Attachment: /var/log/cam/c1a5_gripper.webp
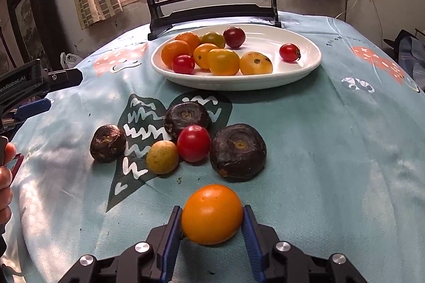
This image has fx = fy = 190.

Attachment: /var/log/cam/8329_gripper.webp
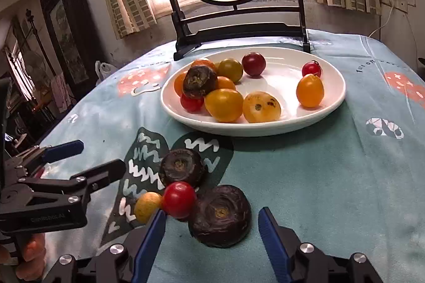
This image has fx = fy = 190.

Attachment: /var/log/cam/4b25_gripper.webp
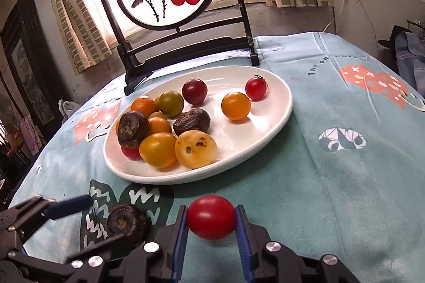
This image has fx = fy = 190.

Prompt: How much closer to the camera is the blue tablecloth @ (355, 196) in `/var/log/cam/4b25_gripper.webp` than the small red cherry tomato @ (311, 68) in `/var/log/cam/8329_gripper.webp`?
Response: 0.106 m

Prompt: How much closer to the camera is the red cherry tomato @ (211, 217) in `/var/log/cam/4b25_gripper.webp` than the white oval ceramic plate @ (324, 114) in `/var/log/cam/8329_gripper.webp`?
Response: 0.045 m

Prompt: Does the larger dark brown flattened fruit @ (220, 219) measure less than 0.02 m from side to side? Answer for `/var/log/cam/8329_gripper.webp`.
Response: no

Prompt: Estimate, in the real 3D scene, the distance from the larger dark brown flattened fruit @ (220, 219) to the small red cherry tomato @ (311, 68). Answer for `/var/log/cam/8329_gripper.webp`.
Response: about 0.241 m

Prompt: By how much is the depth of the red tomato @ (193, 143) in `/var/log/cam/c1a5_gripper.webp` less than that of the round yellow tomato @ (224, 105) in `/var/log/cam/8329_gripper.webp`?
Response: 0.042 m

